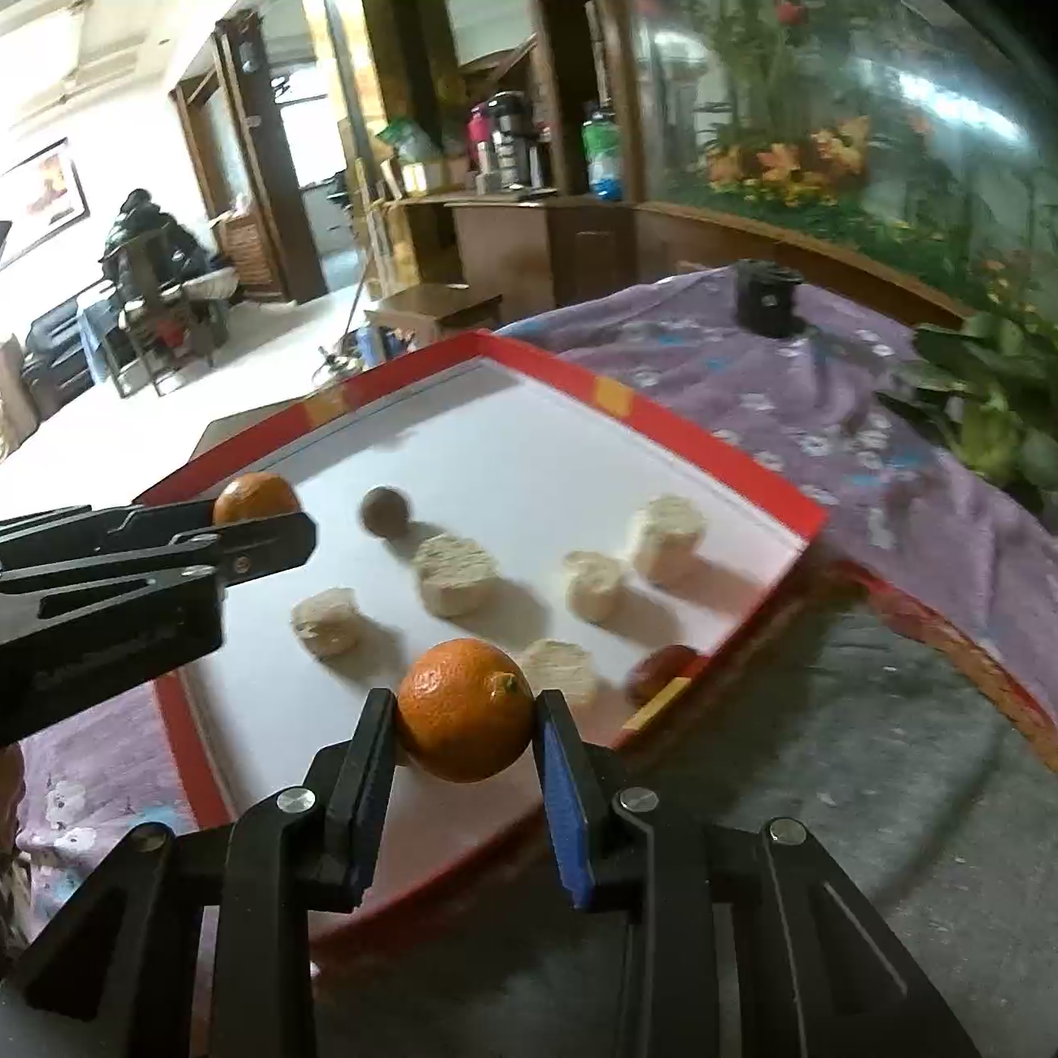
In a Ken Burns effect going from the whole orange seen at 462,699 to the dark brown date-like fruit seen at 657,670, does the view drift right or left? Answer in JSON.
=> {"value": "right"}
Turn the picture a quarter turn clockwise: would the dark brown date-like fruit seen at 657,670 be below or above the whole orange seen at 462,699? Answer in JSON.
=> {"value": "below"}
